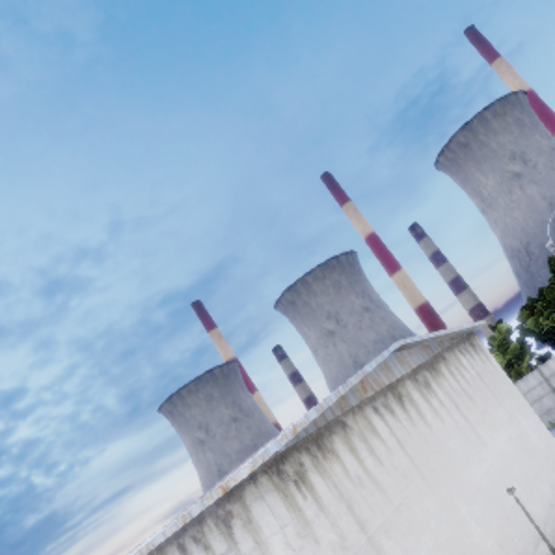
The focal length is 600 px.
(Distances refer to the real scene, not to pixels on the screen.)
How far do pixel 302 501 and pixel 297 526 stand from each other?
2.02 ft

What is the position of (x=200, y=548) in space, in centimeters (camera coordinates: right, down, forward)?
(-154, 597, 1416)

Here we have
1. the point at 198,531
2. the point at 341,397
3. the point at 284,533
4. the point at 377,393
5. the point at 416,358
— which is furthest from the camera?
the point at 416,358

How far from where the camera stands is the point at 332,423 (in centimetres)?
1593

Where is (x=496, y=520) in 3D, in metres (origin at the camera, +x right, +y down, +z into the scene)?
(6.82, 7.42, 17.99)

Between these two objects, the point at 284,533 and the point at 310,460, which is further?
the point at 310,460

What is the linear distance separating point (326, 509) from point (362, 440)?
9.07 ft

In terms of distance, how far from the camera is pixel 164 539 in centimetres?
1417

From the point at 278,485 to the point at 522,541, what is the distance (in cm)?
968

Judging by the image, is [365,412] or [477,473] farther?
[477,473]

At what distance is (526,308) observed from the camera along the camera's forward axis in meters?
45.3

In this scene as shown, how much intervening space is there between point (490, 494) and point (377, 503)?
577 centimetres

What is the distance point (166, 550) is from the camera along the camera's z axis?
14.8 m

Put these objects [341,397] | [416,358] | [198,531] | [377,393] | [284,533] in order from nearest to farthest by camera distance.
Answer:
[284,533] < [198,531] < [341,397] < [377,393] < [416,358]

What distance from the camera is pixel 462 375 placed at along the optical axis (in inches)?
896

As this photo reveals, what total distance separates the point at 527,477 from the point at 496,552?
194 inches

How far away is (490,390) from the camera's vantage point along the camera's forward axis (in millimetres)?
23573

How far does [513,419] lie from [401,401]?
7350 mm

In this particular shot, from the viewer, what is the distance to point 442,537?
15885 mm

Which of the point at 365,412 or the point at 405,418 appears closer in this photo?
the point at 365,412

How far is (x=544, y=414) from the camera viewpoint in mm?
40622

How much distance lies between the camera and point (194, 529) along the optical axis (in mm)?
14201

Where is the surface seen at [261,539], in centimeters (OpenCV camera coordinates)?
(-18, 543, 1311)
